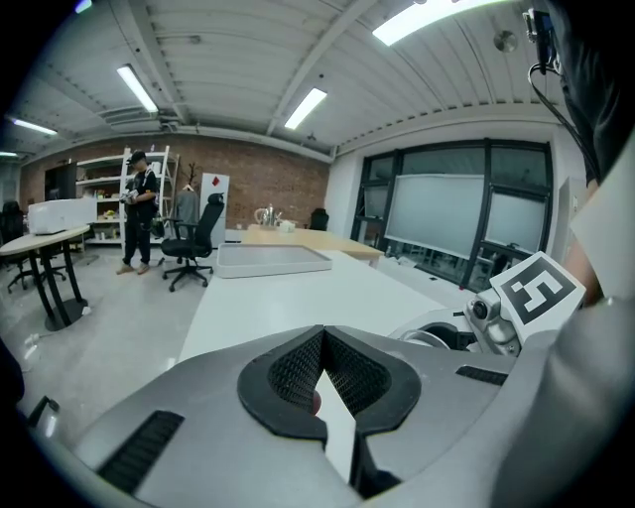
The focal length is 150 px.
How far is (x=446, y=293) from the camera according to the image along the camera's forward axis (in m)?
1.602

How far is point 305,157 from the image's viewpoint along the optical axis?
3624 millimetres

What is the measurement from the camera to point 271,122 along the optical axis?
7.636 feet

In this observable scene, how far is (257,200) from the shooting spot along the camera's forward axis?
339.3cm

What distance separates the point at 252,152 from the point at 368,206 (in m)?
3.074

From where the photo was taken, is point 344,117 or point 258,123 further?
point 258,123

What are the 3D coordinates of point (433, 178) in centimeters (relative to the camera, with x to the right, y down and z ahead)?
(185.3, -124.1, 204.0)

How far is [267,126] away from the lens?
2.711 m

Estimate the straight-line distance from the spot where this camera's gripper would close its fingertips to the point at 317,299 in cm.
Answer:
24.0

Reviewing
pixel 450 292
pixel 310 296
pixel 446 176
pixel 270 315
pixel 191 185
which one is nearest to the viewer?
pixel 270 315

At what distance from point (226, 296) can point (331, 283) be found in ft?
0.923

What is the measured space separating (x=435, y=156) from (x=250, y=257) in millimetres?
3197

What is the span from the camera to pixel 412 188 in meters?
2.392

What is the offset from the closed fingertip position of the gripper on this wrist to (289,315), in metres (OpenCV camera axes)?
(-0.071, 0.067, 0.161)

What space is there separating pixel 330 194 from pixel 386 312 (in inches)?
160.10

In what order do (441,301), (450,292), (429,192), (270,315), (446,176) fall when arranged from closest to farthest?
(270,315), (441,301), (450,292), (446,176), (429,192)

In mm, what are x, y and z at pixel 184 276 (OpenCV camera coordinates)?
(-1778, 315, 1520)

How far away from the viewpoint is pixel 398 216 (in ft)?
8.811

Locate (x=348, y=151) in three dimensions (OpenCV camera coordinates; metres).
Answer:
(0.649, -2.494, 3.292)

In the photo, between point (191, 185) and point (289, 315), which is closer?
point (289, 315)

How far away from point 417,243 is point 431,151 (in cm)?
172.8

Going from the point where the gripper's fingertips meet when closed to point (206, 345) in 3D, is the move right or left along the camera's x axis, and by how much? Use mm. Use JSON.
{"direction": "left", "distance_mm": 169}

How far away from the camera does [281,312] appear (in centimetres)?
27.5

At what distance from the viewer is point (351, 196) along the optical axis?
11.129 ft

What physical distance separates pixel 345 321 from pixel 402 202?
9.640ft

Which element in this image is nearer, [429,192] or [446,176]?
[446,176]

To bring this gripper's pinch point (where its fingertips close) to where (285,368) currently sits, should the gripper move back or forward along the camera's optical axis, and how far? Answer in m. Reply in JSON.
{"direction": "back", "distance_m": 0.039}
